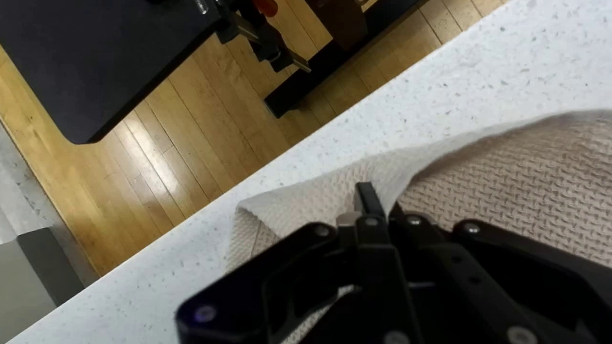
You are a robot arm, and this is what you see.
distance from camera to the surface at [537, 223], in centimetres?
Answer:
Close to 18.0 cm.
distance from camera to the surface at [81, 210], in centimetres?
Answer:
Close to 136.1 cm.
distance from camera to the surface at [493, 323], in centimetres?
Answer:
Close to 7.3 cm.
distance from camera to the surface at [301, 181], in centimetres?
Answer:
Close to 21.2 cm.
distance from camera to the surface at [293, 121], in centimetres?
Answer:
Close to 110.3 cm.
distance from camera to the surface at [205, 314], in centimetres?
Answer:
Close to 8.5 cm.
